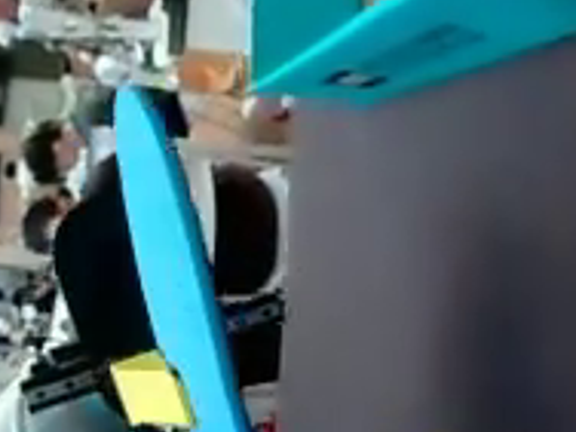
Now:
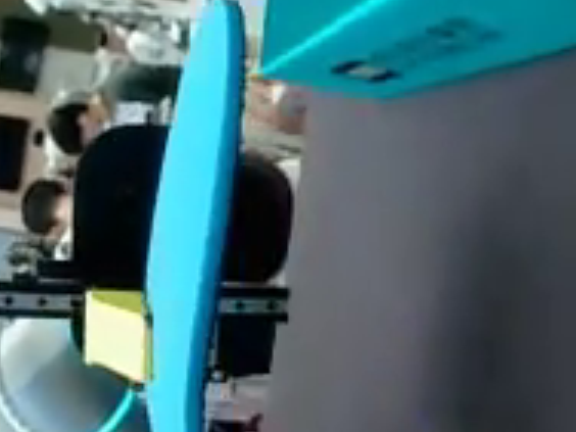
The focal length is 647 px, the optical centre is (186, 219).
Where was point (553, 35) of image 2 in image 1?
[533, 32]
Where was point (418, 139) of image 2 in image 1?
[408, 139]
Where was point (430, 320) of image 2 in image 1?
[437, 308]
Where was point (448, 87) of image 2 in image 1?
[434, 87]
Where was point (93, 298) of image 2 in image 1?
moved
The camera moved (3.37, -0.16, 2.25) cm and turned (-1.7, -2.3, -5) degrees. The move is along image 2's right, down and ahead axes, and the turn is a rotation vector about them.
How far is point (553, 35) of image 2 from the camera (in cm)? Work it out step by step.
Match in image 1: (533, 32)
Lens distortion: too large to triangulate
Depth ≈ 36.2 cm
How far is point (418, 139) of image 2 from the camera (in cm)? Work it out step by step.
Match in image 1: (408, 139)
Lens distortion: too large to triangulate
Depth ≈ 58.4 cm
